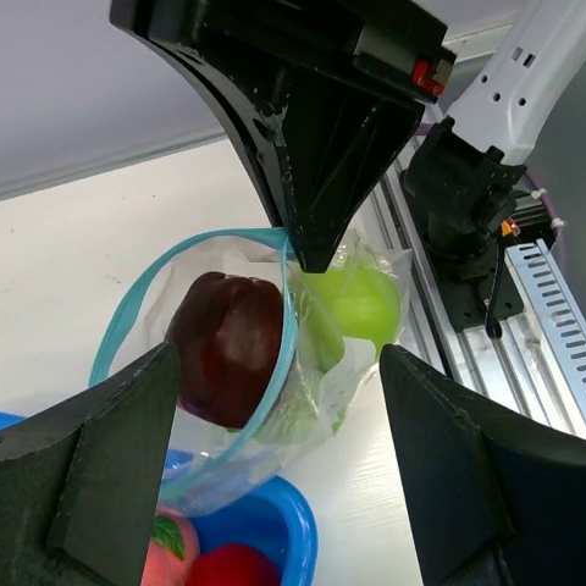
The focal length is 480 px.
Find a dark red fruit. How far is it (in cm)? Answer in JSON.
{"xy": [235, 564], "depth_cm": 35.1}
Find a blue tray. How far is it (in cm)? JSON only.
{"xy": [270, 519], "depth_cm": 32.7}
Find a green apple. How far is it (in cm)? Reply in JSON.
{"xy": [352, 299], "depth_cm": 24.6}
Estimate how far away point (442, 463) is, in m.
0.10
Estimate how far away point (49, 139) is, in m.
0.67
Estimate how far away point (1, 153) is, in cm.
67.7
